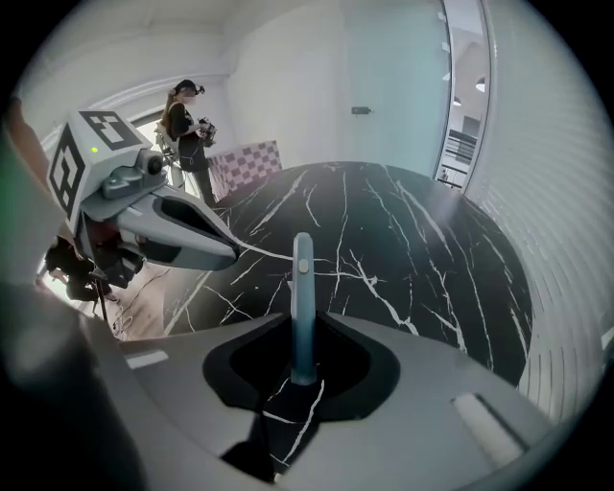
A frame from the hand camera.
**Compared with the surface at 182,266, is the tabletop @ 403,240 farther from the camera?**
yes

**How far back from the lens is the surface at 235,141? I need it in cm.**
232.8cm

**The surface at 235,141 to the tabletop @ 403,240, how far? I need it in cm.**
329.5cm

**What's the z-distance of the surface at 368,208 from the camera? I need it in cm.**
29.4cm

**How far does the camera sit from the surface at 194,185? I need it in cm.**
233.6cm

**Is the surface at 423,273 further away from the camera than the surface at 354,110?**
no

